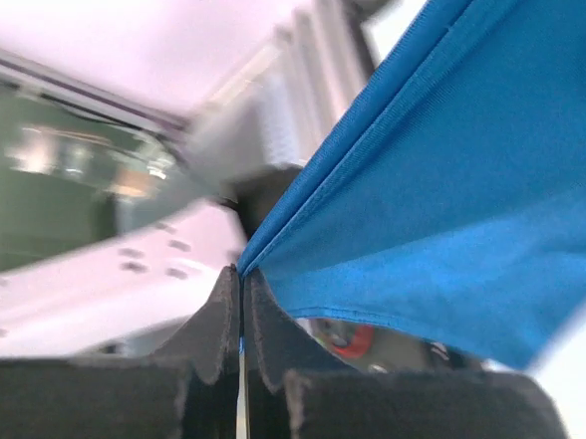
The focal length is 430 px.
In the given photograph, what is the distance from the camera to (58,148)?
1.812ft

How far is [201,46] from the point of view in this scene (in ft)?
1.719

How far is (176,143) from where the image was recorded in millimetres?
607

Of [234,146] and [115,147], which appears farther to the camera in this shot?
[115,147]

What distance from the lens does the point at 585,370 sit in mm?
263

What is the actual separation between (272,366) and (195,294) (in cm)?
19.4

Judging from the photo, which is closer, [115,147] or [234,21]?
[234,21]

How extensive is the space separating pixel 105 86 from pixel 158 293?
40.7 cm

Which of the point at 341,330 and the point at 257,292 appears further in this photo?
the point at 341,330

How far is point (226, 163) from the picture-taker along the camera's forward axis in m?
0.521

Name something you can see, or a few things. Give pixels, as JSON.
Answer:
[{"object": "napkin", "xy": [478, 178]}]

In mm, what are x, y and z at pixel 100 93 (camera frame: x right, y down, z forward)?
(-257, -169, 549)

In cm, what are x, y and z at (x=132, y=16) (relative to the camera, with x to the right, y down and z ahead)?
(-17.9, -22.6, 46.3)

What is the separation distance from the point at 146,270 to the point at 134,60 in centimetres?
37.4

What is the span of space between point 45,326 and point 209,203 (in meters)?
0.119

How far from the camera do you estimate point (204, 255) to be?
0.248 m

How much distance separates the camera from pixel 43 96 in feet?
1.653

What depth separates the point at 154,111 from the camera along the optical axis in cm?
60.5
